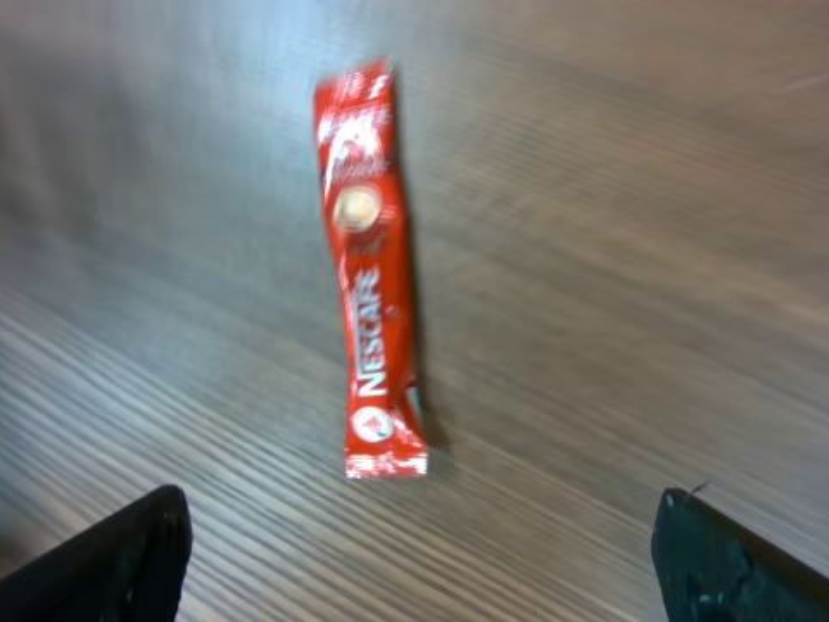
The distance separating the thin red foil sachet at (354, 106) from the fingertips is 16.9 cm.
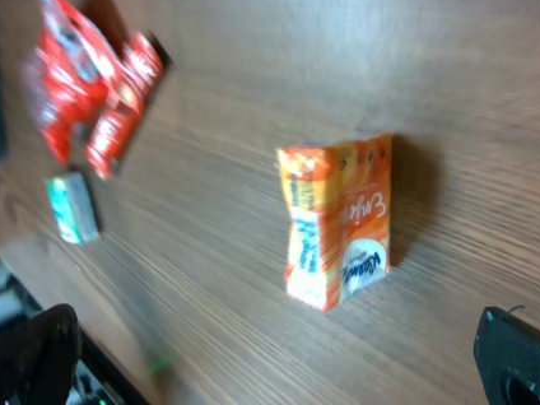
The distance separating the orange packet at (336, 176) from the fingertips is 8.5 cm.
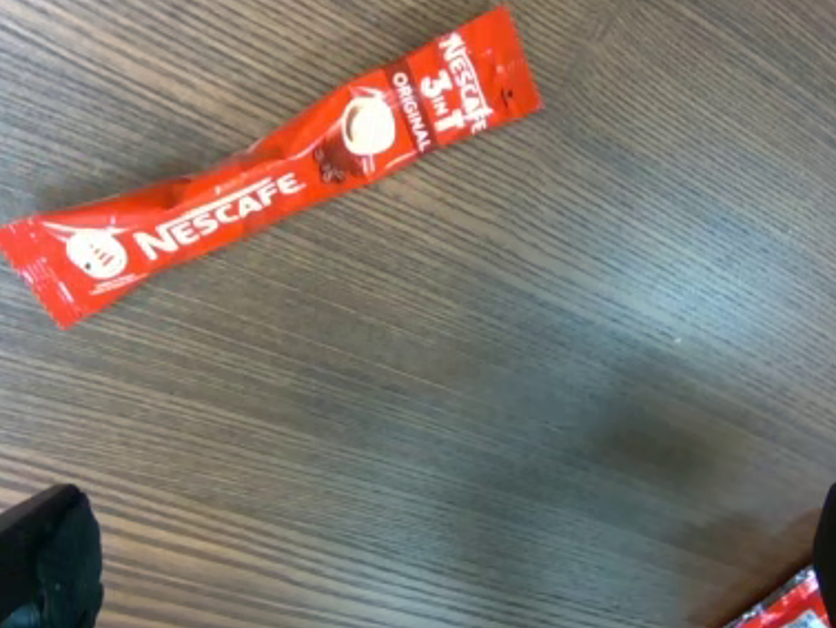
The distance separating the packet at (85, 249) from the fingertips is 14.5 cm.
